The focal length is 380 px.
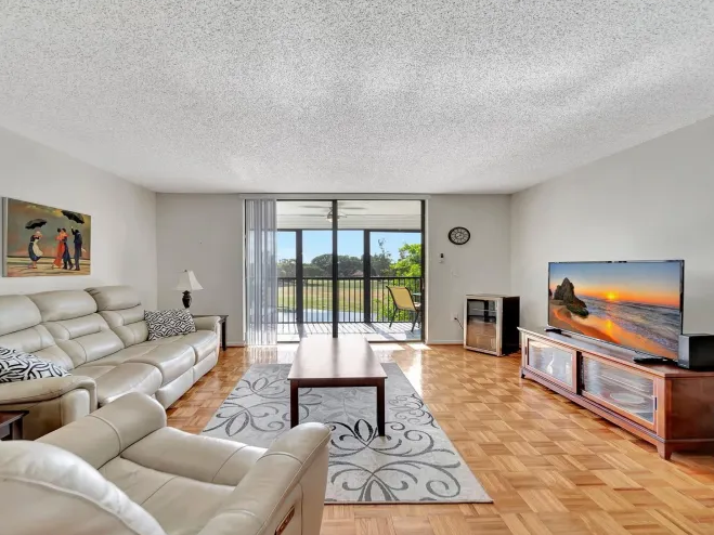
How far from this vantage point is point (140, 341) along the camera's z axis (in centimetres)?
362

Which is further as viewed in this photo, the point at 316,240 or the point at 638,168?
the point at 316,240

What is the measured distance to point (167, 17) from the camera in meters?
1.51

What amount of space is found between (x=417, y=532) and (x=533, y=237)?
4152 mm

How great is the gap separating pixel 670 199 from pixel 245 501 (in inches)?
138

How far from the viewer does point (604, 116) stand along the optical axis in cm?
262

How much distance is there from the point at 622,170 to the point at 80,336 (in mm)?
4807

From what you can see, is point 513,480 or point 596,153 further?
point 596,153

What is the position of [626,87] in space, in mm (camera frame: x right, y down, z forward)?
(1511, -1015, 2180)

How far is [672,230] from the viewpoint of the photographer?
2950mm

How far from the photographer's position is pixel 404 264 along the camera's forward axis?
691 centimetres

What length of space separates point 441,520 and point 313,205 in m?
5.01

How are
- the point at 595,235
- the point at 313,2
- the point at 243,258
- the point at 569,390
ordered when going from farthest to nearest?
the point at 243,258 > the point at 595,235 > the point at 569,390 > the point at 313,2

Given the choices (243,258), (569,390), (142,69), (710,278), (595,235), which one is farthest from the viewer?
(243,258)

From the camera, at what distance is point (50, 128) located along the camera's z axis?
8.90ft

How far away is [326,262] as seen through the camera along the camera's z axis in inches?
233

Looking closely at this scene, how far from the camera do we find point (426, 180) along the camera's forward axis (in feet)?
14.7

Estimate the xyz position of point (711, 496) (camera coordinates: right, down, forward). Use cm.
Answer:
(178, 115, 198)

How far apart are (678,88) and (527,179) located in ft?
7.64

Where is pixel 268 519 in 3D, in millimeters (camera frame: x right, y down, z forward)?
(-219, 615, 929)

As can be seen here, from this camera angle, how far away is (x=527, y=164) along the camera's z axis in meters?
3.84

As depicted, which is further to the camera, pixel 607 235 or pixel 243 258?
pixel 243 258

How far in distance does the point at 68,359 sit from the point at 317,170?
268cm
